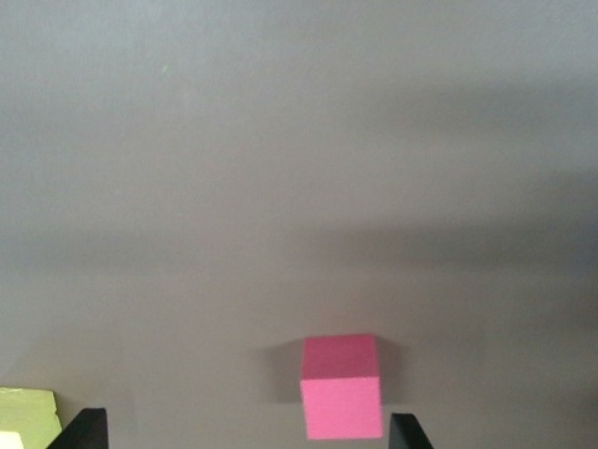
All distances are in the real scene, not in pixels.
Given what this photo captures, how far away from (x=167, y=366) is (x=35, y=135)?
227 mm

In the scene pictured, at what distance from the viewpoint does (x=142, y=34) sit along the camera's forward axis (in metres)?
0.34

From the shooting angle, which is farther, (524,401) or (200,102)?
(524,401)

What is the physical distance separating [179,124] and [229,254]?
10.9 centimetres

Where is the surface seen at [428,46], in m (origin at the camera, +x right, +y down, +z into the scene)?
(0.087, -0.120, 0.334)

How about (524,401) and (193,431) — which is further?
(193,431)

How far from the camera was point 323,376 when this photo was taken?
364mm

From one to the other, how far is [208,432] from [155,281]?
0.17 metres

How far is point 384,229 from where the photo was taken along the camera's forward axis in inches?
14.90

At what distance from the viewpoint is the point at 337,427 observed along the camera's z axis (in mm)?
374

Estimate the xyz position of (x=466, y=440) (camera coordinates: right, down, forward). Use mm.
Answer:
(157, 203, 442)

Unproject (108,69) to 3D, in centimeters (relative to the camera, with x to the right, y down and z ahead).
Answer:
(-13.9, -11.2, 34.9)

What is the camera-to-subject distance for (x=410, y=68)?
33.9cm

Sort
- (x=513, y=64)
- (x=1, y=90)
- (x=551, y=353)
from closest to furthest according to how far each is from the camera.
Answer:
(x=513, y=64) < (x=1, y=90) < (x=551, y=353)

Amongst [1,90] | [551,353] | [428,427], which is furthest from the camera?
[428,427]

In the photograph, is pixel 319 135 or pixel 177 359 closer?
pixel 319 135

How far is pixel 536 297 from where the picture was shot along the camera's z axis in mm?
390

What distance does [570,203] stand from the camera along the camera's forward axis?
1.194ft

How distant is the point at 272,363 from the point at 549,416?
0.835 ft

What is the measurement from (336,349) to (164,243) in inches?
6.60

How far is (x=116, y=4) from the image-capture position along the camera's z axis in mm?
335

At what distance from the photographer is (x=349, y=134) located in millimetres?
356

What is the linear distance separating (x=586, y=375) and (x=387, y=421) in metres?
0.17
